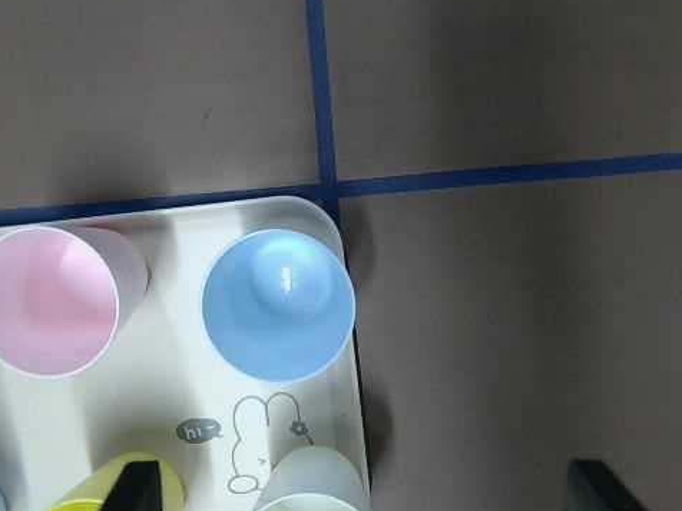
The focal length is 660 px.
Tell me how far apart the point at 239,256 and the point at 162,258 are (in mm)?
46

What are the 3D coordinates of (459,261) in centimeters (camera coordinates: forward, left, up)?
(35.7, -6.3, -0.3)

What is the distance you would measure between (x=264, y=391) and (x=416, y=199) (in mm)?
133

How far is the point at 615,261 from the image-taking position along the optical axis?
0.358 meters

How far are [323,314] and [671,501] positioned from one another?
219 mm

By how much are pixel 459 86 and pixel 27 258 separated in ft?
0.790

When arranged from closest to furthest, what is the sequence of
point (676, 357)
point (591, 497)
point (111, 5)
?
point (591, 497) < point (111, 5) < point (676, 357)

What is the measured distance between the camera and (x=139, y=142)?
0.349 m

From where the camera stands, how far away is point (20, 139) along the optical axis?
0.348 metres

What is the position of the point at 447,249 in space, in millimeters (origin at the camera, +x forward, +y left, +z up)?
(356, -57, 3)

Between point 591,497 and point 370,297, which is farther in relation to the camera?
point 370,297

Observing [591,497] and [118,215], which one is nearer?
[591,497]

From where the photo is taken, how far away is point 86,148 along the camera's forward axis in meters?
0.349

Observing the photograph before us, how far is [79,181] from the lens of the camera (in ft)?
1.154

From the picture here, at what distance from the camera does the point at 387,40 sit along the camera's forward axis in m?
0.339

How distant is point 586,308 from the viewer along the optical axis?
0.362 metres

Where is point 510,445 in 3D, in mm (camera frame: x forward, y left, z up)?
(372, -93, -105)

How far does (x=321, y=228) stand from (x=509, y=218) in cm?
9.9

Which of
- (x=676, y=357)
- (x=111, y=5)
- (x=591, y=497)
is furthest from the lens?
(x=676, y=357)

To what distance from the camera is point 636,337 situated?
1.194 ft

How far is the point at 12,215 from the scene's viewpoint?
1.165 ft

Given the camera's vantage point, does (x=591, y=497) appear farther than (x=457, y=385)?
No
